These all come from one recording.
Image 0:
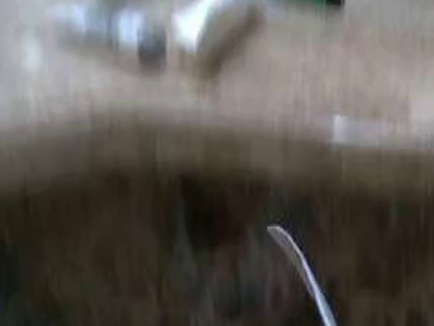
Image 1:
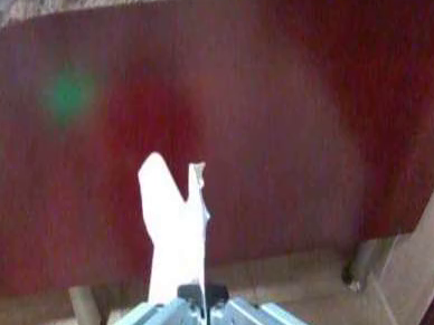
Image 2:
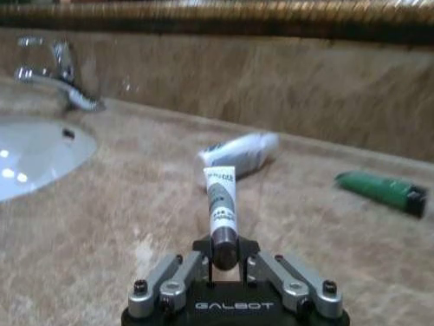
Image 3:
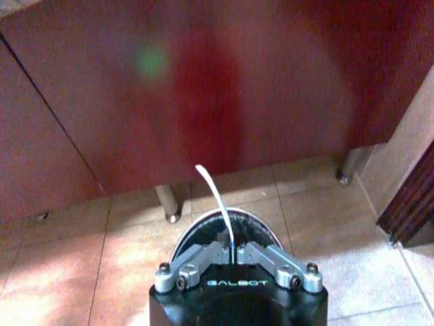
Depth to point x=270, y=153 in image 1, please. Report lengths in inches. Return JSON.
{"result_in": 21.5}
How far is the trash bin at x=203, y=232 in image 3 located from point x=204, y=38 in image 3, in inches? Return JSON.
{"result_in": 11.0}
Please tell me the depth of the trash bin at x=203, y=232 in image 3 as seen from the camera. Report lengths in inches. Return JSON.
{"result_in": 18.2}
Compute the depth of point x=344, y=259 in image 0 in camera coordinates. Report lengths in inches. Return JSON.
{"result_in": 12.8}
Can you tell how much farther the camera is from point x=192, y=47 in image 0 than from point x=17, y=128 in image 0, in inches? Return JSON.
{"result_in": 1.9}
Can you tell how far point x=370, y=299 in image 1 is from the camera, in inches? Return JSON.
{"result_in": 33.5}
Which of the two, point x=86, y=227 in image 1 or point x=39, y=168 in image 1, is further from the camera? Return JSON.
{"result": "point x=86, y=227 in image 1"}
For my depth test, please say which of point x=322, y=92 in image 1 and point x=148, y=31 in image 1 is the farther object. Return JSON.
{"result": "point x=322, y=92 in image 1"}
